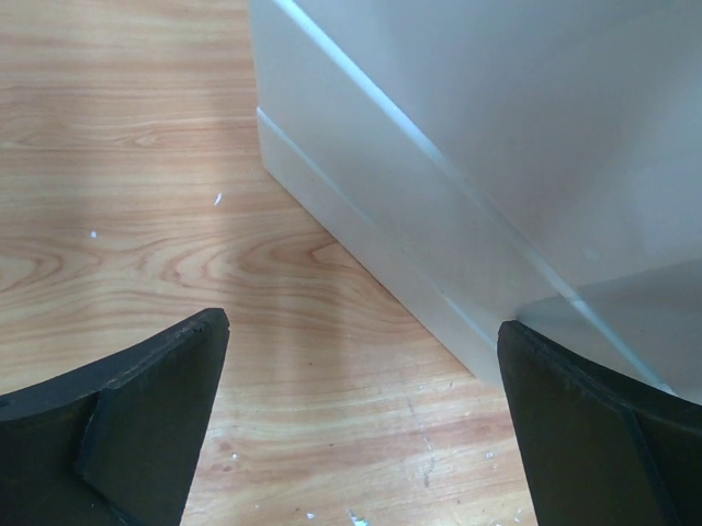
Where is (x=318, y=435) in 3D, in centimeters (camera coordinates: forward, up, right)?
(25.1, -9.2, -1.7)

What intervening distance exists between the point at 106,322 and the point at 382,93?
0.631ft

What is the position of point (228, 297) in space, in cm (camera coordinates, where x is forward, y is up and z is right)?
(25.0, -1.8, -6.4)

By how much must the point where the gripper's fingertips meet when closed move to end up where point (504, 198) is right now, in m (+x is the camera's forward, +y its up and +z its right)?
(-0.039, 0.035, 0.033)

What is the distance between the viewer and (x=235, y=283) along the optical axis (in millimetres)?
251

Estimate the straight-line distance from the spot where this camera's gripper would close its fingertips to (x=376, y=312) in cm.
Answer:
11.3

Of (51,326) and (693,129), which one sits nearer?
(693,129)

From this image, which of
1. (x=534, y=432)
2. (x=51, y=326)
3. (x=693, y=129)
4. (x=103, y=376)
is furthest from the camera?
(x=51, y=326)

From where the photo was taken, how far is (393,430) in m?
0.257

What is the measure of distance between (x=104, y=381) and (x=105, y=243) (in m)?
0.177

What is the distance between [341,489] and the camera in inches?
9.85

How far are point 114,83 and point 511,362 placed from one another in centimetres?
23.9

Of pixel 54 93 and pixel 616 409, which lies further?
pixel 54 93

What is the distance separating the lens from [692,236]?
3.08 inches

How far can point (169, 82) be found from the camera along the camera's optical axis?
0.254m

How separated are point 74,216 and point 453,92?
0.707 feet

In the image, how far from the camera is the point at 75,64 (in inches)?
9.75

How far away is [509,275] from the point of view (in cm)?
13.2

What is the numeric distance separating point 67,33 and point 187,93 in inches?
2.62

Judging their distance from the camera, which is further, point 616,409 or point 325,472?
point 325,472

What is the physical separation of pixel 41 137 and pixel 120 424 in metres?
0.215

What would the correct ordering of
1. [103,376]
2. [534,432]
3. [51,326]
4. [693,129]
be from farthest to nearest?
[51,326] > [534,432] > [103,376] > [693,129]

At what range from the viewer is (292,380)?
9.89 inches

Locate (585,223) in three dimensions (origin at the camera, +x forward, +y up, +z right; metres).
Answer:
(0.095, 0.008, 0.048)

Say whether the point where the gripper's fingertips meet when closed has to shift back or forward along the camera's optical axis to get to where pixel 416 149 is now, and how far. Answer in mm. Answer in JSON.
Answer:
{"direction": "back", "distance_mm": 24}

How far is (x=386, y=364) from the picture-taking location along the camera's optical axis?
0.851ft

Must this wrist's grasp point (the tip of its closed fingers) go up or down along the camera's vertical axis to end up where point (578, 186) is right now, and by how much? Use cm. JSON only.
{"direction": "up", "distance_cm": 3.5}
